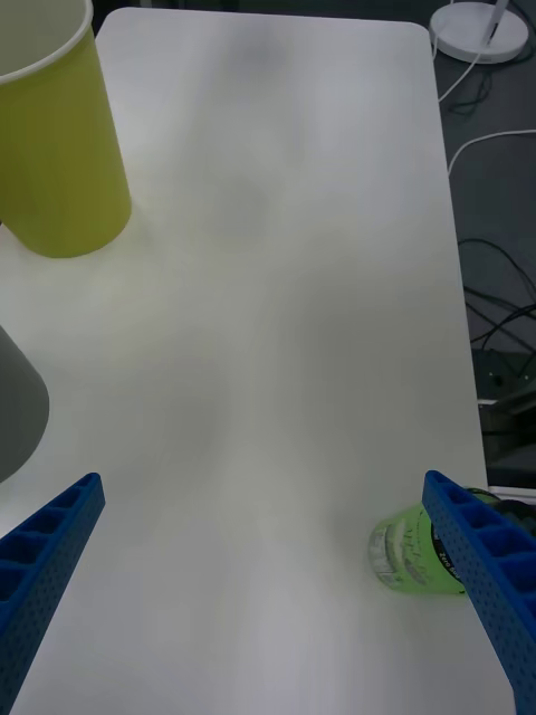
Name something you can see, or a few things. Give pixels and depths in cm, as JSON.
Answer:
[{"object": "green bin", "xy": [55, 144], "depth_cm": 41.7}]

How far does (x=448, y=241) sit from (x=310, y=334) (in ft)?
0.77

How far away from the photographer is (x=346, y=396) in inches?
18.49

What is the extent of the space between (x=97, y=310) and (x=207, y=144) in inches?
12.45

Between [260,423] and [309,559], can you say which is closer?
[309,559]

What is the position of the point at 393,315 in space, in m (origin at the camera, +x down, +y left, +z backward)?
(-0.052, -0.150, -0.517)

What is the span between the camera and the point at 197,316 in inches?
20.28

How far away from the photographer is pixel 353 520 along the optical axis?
0.41 m

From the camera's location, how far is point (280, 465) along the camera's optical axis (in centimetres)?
43.5

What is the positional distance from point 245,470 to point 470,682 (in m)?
0.25

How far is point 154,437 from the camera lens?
447 millimetres

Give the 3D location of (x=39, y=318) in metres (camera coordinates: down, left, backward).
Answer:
(-0.048, 0.266, -0.513)

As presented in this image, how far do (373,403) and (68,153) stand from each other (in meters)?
0.40

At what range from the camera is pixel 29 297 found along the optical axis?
52.7cm

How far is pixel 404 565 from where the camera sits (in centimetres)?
29.8

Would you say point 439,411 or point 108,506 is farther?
point 439,411

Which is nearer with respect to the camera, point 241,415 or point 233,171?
point 241,415

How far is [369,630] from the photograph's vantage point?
1.214 feet
